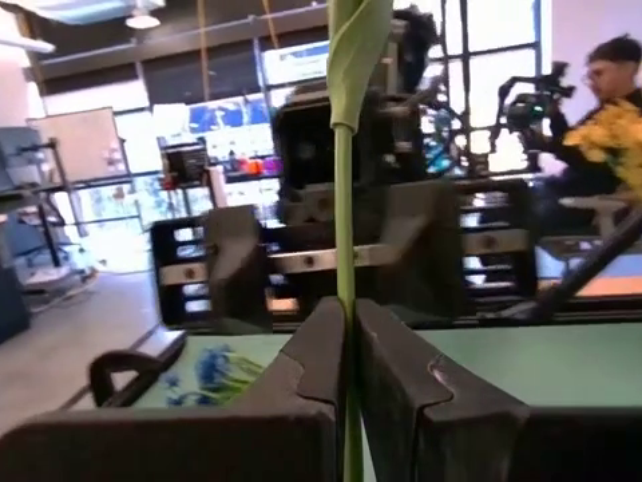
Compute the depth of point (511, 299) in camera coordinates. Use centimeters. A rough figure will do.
Roughly 18 cm.
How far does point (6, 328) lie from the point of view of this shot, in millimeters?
I'd say 2872 mm.
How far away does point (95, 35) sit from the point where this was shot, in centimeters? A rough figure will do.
457 cm or so.
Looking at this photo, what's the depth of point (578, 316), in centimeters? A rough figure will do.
Maybe 57 cm.
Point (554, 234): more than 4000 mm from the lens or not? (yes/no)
No.
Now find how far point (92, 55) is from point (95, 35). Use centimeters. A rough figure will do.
approx 21 cm
